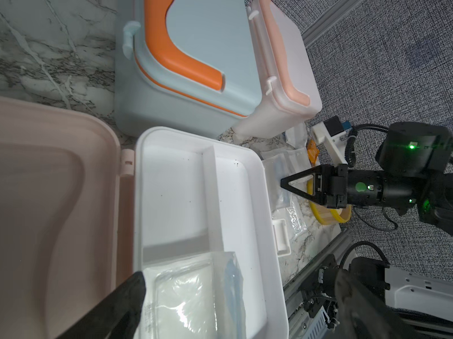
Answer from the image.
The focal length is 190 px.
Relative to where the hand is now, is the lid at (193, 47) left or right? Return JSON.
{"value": "left"}
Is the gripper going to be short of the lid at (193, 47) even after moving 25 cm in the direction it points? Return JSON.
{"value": false}
